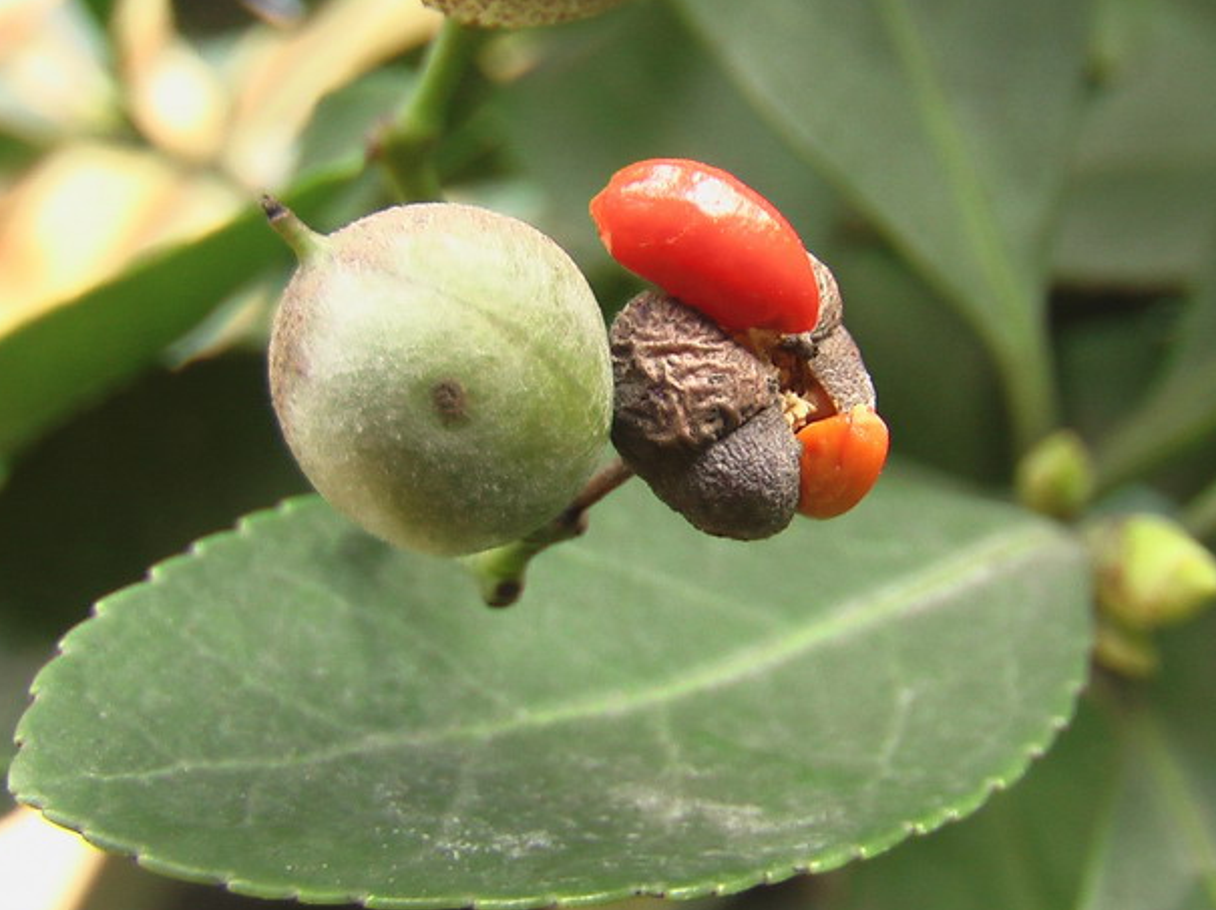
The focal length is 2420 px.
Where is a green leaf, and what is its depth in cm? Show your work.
Pixel: (559, 704)
Edge pixels: (21, 752), (1082, 655)
Apparent size = √((1082 - 21)² + (752 - 655)²) = 1065 px
Real size ≈ 3.0 cm
Distance from the camera = focal length · real size / apparent size = 2420 · 3.0 / 1065 = 6.8 cm
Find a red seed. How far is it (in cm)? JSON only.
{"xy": [708, 244], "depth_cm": 5.7}
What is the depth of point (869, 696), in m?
0.07
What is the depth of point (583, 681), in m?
0.07
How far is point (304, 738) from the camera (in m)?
0.06
